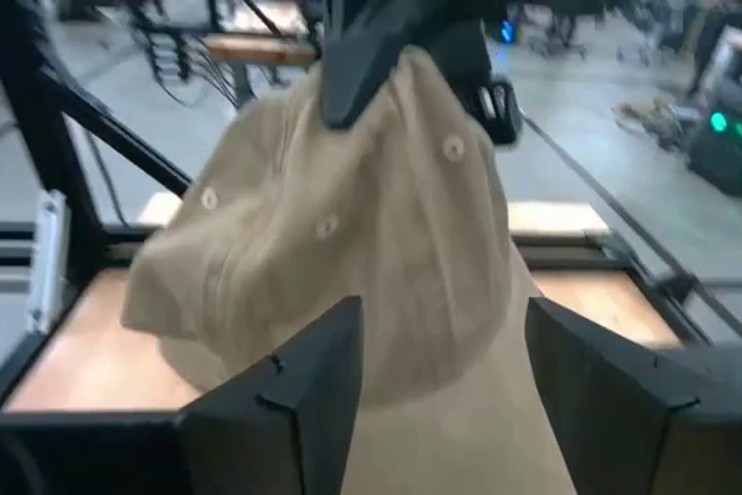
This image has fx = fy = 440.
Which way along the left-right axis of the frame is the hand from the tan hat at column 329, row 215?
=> right
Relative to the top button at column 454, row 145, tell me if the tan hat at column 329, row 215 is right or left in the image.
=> left
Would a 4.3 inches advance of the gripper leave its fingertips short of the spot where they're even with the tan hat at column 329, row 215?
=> no
